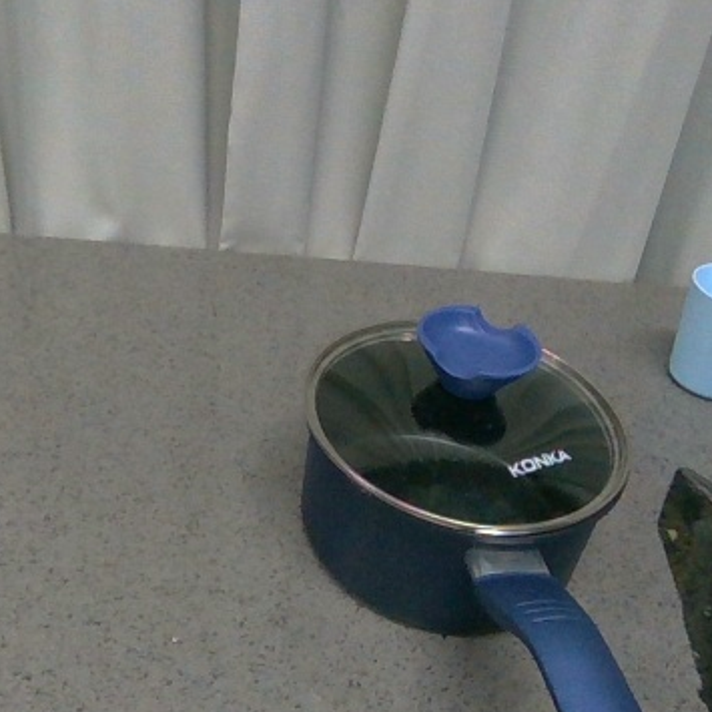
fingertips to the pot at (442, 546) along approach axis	7.6 inches
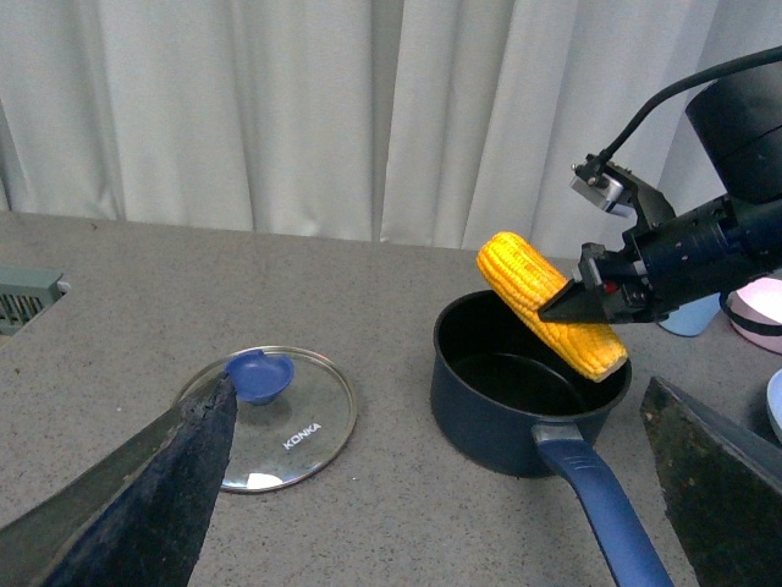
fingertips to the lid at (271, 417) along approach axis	10.0 inches
